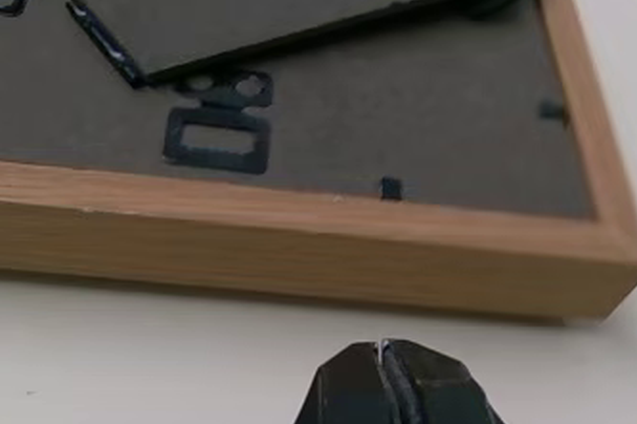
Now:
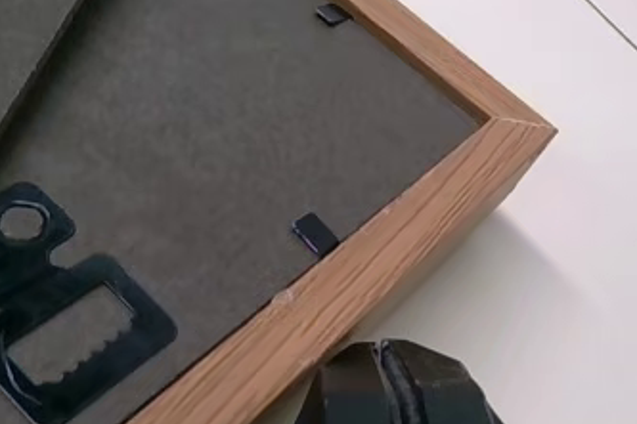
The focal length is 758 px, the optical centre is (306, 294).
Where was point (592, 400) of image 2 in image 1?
hidden
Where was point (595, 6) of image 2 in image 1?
out of view
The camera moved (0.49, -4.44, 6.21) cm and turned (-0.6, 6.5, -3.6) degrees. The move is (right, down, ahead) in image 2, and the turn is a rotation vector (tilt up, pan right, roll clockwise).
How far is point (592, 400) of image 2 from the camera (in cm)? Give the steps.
Match in image 1: hidden, so can't triangulate
Depth by eye ~ 13.4 cm
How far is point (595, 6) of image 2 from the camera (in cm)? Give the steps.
Match in image 1: out of view, so can't triangulate
Depth by eye ~ 21.4 cm
